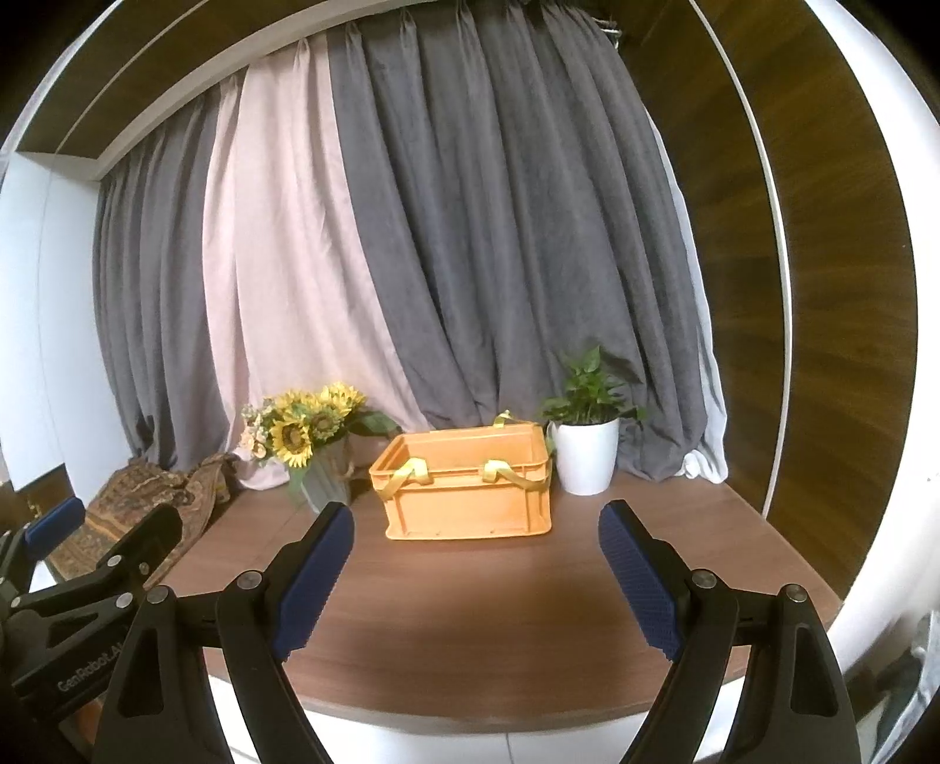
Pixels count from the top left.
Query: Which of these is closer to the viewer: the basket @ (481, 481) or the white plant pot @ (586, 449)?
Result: the basket
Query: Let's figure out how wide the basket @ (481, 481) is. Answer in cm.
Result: 29cm
